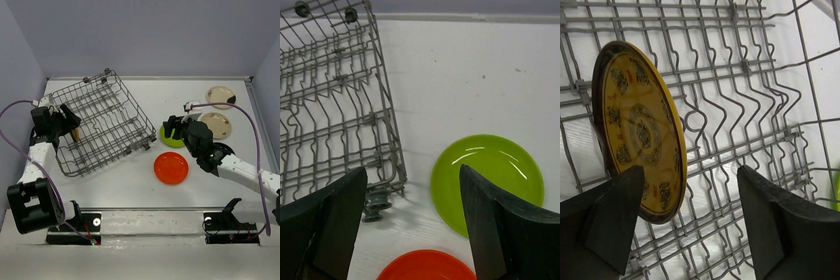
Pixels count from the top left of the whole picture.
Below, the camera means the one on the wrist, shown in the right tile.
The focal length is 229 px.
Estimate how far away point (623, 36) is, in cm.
25.9
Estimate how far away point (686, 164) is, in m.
0.140
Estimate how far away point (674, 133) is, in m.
0.143
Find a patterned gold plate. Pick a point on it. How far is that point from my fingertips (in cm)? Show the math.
Where the fingertips would meet: pixel (690, 168), depth ≈ 14.9 cm
Patterned gold plate: pixel (636, 128), depth ≈ 19.8 cm
Forward = object depth − fingertip depth = 19.8 − 14.9 = 4.9 cm
Right of the fingertips ≈ -4.9 cm
Down from the fingertips ≈ -2.9 cm
Total distance = √(forward² + right² + down²) = √(4.9² + (-4.9)² + (-2.9)²) = 7.5 cm
